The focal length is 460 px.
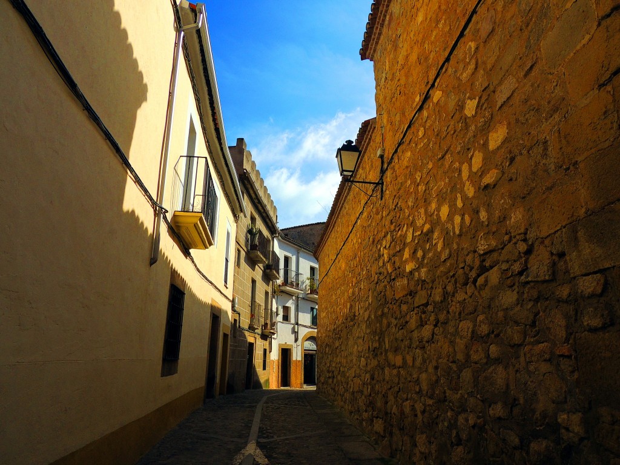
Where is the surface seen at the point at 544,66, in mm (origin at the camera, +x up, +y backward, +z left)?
(795, -2191, -1127)

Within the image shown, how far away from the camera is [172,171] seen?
560 cm

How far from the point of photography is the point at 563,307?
6.41 feet

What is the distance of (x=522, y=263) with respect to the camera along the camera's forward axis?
2.29 metres

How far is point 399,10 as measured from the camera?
489 cm

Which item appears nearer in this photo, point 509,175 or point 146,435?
point 509,175

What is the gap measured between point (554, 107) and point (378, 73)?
4.03 m

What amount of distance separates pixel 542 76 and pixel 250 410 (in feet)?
25.8

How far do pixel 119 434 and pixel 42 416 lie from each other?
1.43m

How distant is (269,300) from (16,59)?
695 inches

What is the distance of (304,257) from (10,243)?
23.3m

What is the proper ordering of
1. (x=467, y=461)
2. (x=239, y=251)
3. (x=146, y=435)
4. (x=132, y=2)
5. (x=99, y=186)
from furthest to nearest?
1. (x=239, y=251)
2. (x=146, y=435)
3. (x=132, y=2)
4. (x=99, y=186)
5. (x=467, y=461)

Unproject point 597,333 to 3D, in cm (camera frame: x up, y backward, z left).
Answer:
(-39, -174, -110)

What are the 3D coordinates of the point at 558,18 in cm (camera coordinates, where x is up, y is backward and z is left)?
(98, -209, -114)

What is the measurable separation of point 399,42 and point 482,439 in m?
3.92

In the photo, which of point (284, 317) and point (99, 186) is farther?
point (284, 317)

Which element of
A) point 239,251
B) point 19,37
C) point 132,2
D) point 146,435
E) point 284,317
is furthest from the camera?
point 284,317

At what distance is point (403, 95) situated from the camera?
15.1 feet

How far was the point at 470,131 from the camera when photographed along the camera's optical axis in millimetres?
2986

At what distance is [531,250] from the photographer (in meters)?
2.22

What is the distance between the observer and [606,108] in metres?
1.77

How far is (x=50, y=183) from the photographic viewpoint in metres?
2.57

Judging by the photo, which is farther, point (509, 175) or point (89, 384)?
point (89, 384)
